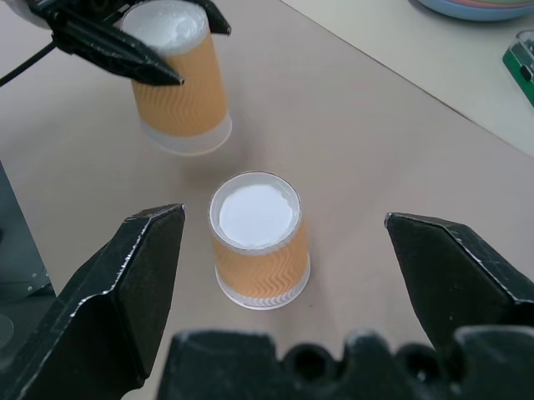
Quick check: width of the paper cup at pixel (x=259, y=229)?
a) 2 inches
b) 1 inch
a) 2 inches
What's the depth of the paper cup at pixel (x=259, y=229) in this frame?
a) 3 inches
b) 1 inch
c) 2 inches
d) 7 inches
d) 7 inches
